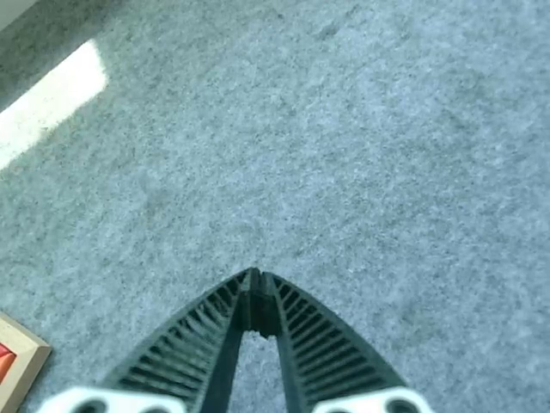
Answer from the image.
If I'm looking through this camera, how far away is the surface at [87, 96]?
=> ~27.2 cm.
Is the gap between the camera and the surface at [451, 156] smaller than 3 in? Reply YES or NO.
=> NO.
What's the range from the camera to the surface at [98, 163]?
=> ~24.1 cm.
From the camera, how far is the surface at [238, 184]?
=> ~20.3 cm.
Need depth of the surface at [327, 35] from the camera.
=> ~23.0 cm.
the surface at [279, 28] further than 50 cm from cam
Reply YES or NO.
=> NO.
